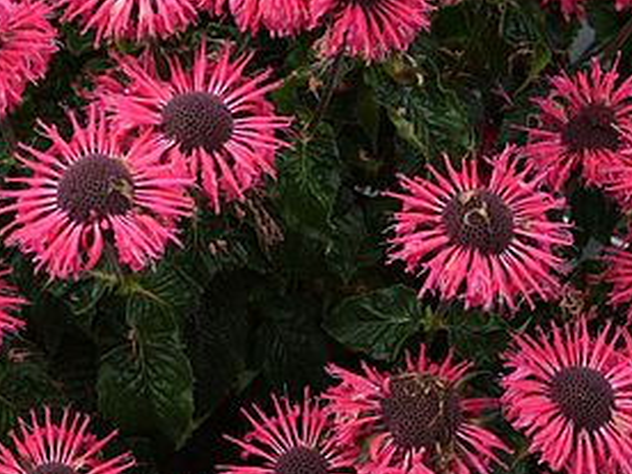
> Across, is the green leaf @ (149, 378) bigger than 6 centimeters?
no
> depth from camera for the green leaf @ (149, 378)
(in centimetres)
86.0 centimeters
